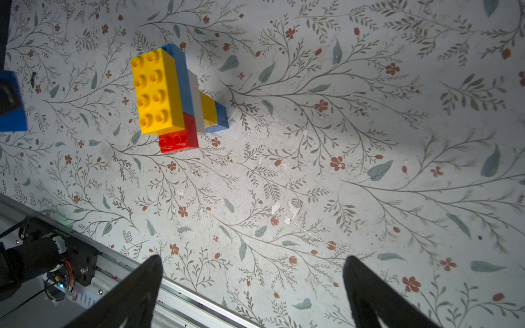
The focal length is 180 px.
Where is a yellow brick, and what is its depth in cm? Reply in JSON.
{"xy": [161, 120], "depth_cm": 15.6}
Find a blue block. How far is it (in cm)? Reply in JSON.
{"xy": [170, 48], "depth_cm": 17.3}
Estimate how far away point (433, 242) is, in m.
0.222
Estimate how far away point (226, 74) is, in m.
0.285
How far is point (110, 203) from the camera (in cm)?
34.5
